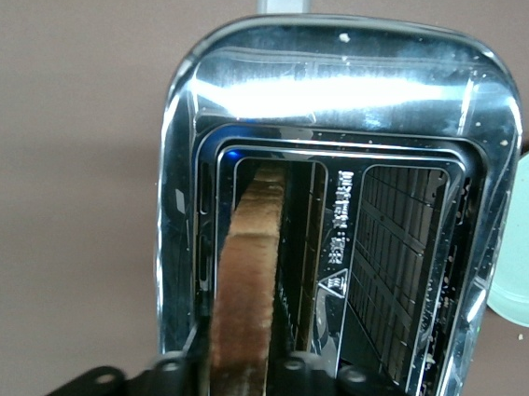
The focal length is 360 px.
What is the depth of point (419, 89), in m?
0.137
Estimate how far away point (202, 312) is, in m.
0.158
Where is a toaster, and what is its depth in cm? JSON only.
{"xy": [388, 119], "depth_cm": 13.9}
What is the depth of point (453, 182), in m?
0.150
